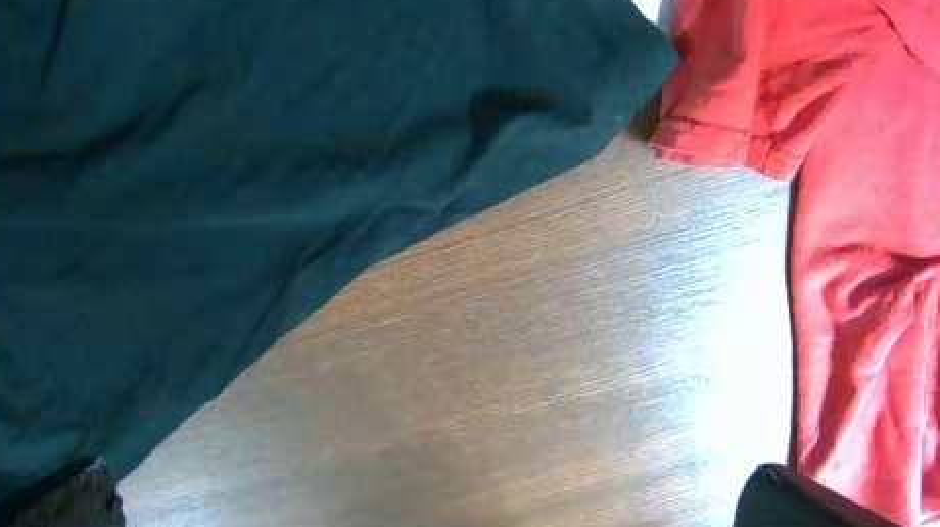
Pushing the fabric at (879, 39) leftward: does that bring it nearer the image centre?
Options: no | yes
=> yes
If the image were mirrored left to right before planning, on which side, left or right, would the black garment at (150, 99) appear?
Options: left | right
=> right
